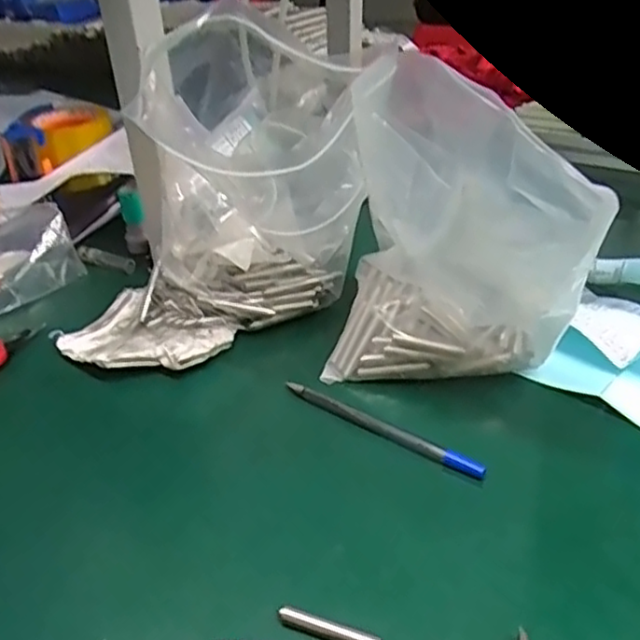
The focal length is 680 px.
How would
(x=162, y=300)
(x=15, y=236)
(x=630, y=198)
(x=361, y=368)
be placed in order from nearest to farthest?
(x=361, y=368) < (x=162, y=300) < (x=15, y=236) < (x=630, y=198)

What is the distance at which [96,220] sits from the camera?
2.249 ft

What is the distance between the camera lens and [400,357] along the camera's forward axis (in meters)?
0.455

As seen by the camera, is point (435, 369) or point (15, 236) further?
point (15, 236)

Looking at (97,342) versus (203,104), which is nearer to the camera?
(203,104)

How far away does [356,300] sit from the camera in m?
0.487

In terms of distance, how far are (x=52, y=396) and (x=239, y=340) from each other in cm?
13.9

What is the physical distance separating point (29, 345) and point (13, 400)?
0.150 feet

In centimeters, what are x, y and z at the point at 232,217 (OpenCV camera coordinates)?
(-6.3, -7.4, 48.8)

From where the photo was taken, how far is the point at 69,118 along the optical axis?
89.1 cm

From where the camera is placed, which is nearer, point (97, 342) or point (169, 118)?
point (169, 118)

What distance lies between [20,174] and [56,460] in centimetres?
46.2

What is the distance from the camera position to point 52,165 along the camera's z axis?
834 mm

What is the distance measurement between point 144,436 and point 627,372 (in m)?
0.335

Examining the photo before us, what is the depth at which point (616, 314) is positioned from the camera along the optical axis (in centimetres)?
49.5

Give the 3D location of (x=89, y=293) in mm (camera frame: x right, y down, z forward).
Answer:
(-205, -24, 601)

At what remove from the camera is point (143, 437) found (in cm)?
48.1

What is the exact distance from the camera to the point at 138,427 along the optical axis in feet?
1.579

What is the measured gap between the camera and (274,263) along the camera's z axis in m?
0.521

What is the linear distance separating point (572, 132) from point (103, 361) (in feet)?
1.970

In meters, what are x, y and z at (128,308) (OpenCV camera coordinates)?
(-0.153, -0.009, 0.540)

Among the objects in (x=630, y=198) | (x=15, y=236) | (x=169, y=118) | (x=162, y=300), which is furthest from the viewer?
(x=630, y=198)

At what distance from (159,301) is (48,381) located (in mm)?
99
